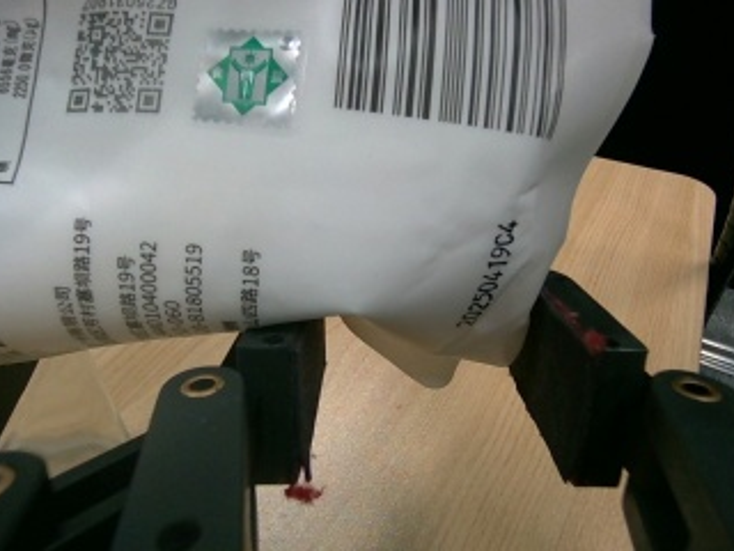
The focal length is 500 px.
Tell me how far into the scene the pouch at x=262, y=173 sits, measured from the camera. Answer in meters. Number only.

0.076

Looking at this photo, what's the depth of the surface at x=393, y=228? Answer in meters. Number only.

0.078

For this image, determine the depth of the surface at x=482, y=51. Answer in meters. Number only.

0.074

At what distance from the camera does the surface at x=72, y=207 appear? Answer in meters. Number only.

0.074

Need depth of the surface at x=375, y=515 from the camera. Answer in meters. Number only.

0.153

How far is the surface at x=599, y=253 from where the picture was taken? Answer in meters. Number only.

0.261

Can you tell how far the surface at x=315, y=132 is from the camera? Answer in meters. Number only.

0.076

